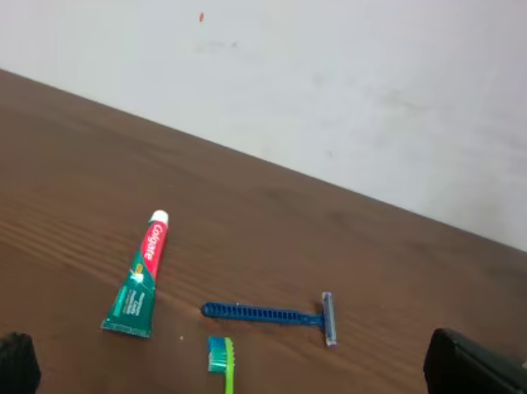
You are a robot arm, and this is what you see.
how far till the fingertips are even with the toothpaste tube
159 millimeters.
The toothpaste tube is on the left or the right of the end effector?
Left.
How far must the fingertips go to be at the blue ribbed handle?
247 millimeters.
